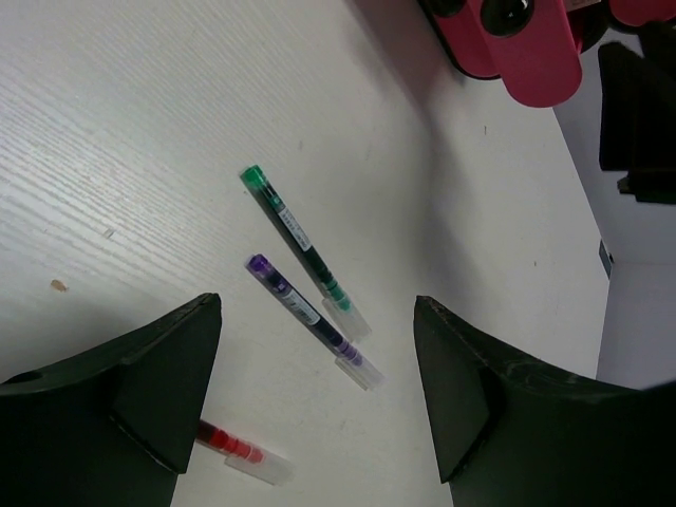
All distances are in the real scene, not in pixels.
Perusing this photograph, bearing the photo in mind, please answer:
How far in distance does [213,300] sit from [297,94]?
0.536 feet

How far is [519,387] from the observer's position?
67mm

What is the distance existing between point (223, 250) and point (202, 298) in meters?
0.09

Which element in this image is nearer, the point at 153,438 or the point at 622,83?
the point at 153,438

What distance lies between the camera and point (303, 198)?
0.857ft

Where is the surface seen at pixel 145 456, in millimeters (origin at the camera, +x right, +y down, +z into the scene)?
(-41, 44, 91)

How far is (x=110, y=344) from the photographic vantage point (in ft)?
0.32

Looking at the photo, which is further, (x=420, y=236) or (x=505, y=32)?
(x=420, y=236)

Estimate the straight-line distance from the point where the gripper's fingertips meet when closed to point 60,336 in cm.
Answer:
11.0

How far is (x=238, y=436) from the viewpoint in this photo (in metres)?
0.23

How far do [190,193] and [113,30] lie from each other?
0.08 meters

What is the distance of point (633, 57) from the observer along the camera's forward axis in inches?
9.75

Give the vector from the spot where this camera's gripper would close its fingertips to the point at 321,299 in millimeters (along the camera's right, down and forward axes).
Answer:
(0, 11, 124)

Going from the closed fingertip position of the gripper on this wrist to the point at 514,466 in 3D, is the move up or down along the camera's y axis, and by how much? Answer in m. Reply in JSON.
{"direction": "down", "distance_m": 0.018}

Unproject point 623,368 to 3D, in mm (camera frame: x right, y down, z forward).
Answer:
(562, 212, 784)

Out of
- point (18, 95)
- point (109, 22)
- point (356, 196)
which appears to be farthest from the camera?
point (356, 196)

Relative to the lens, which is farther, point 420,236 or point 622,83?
point 420,236

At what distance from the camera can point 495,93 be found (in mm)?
452

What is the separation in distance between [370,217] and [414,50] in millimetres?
154

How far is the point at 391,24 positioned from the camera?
32.1 centimetres

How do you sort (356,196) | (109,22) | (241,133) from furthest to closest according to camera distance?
(356,196), (241,133), (109,22)

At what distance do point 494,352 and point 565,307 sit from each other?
635 mm

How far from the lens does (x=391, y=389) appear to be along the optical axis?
0.33 m

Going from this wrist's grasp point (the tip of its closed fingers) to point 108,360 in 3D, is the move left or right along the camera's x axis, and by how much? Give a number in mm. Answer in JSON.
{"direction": "left", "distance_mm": 41}

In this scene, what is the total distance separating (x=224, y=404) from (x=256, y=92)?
175 millimetres

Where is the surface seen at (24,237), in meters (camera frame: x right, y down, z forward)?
(-0.120, -0.008, 0.162)

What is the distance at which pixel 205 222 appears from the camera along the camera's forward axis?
21.5 cm
